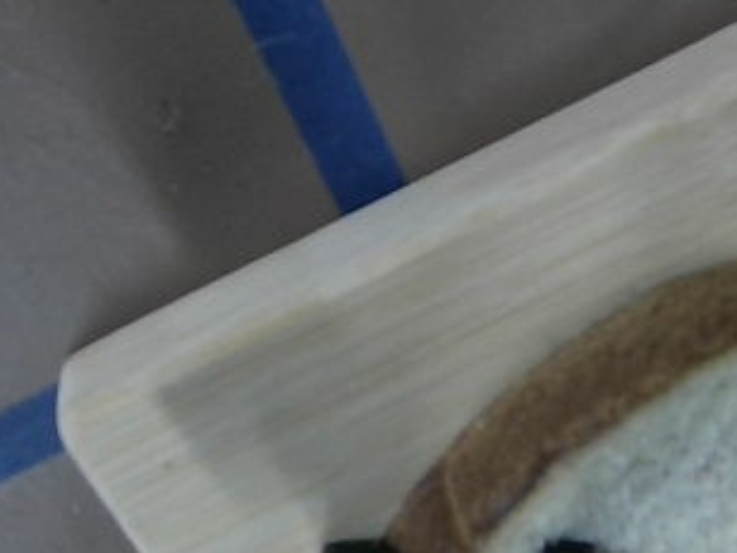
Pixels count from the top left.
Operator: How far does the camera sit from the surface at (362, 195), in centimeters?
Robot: approx. 15.0 centimeters
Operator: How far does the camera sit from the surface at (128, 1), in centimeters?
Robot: approx. 13.4 centimeters
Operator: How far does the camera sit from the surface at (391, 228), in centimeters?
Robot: approx. 14.3 centimeters
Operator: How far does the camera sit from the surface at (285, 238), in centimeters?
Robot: approx. 15.1 centimeters
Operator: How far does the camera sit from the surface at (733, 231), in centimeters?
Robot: approx. 14.6 centimeters
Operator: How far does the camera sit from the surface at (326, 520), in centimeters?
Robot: approx. 15.3 centimeters
